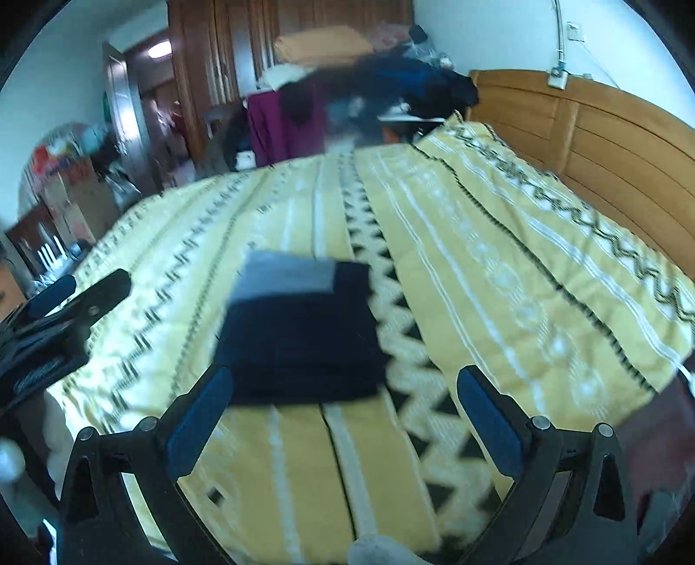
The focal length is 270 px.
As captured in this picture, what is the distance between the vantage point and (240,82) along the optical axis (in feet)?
4.875

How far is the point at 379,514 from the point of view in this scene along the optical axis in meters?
0.205

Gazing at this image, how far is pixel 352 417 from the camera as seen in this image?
0.298 m

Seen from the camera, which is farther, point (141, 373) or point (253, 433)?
point (141, 373)

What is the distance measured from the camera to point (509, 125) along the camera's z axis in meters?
0.785

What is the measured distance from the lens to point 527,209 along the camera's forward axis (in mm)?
476

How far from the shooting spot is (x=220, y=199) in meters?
0.907

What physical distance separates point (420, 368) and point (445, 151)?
76.3cm

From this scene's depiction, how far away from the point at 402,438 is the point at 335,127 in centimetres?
156.2

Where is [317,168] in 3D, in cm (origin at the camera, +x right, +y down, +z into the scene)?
(-12.3, -50.0, 102.8)

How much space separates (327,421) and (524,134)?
3.627 ft

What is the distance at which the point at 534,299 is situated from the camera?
0.358m

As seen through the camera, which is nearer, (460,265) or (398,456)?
(398,456)

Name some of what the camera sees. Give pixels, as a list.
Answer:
- wooden headboard (586, 131)
- wooden wardrobe (225, 51)

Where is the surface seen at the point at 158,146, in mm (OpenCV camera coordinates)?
(-2071, -1577, 2086)

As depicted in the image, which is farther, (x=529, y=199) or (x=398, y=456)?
(x=529, y=199)

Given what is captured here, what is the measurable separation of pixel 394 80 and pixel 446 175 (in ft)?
3.084

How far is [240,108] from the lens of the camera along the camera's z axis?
1.362 m
